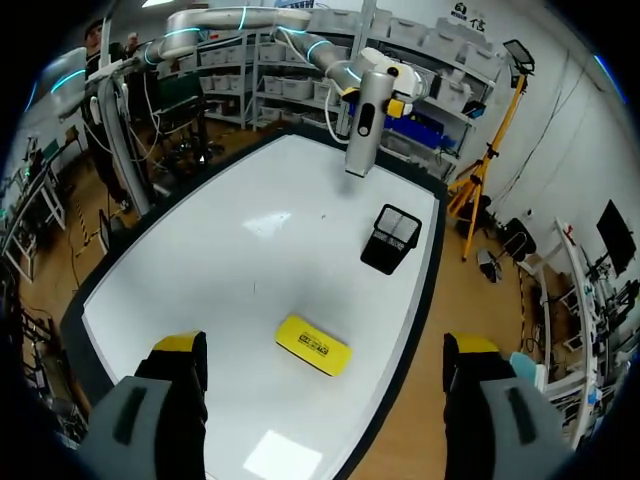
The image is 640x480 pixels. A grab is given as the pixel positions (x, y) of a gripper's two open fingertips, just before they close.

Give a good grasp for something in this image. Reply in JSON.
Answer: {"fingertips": [[299, 366], [324, 329]]}

